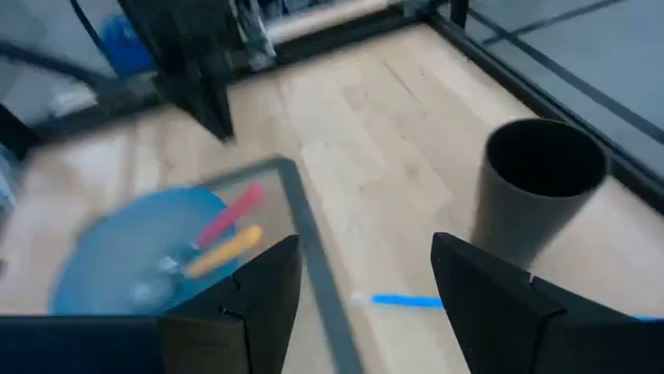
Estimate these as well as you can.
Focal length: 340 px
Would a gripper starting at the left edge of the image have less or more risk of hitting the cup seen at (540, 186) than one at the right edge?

less

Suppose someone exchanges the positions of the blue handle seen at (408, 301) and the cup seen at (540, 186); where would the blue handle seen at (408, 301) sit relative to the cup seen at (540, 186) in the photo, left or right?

right

